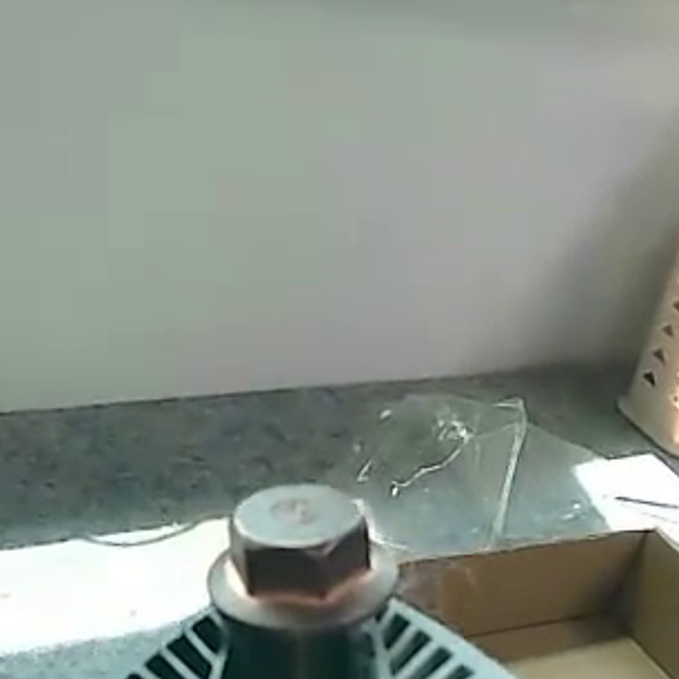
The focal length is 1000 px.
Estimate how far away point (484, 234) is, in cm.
58.5
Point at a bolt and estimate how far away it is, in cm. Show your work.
Location: (300, 540)
Edge pixels: (231, 543), (369, 543)
Apparent size = 369 − 231 = 138 px
Actual size ≈ 1.6 cm
Depth = focal length × actual size ÷ apparent size = 1000 × 1.6 ÷ 138 = 11.6 cm
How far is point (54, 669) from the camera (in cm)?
36.6
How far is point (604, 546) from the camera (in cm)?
42.5
